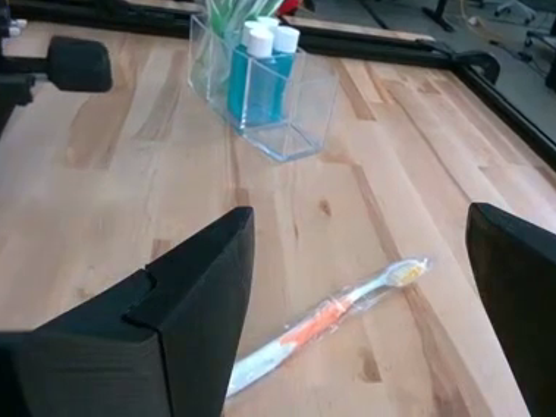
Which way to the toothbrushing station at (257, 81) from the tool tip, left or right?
Left

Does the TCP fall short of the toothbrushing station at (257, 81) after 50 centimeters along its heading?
No

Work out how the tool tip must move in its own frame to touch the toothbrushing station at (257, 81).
Left 7.4 centimeters / down 4.3 centimeters / forward 35.0 centimeters

